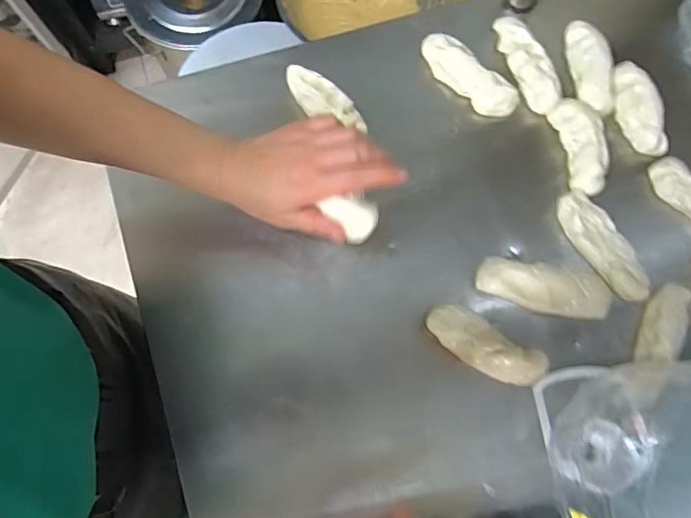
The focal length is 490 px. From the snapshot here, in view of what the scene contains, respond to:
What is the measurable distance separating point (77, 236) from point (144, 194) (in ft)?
3.287

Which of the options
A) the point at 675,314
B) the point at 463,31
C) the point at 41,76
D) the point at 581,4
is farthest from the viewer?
the point at 581,4

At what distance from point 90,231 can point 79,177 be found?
16.6 cm

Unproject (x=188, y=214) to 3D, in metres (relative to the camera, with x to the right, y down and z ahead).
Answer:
(-0.196, -0.056, 0.611)

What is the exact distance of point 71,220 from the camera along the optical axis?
143.6 cm

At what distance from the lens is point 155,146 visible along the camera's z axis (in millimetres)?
371

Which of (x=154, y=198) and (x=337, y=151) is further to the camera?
(x=154, y=198)

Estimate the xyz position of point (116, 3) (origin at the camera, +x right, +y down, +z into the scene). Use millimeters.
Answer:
(-636, -709, 1351)

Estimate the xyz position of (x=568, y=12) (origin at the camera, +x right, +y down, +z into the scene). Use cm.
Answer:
(28.9, -32.0, 63.2)

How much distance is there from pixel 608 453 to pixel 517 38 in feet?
1.445

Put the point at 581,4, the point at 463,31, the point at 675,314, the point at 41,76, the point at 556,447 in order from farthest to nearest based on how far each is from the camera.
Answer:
1. the point at 581,4
2. the point at 463,31
3. the point at 675,314
4. the point at 556,447
5. the point at 41,76

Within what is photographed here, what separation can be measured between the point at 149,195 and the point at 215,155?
24.1cm

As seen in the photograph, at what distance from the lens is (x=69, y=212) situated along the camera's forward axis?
1.438 metres

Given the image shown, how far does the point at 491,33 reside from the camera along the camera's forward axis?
1.913 feet

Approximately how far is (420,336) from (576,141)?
0.268 metres

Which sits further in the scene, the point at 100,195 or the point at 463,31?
the point at 100,195

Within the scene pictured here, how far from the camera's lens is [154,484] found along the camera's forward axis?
1.835 ft

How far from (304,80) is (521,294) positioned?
0.317 metres

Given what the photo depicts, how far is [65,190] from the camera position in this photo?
1443mm

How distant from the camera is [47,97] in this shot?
32.6cm

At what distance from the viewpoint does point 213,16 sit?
109.0 cm

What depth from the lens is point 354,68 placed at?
0.586 metres

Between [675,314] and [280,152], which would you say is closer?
[280,152]
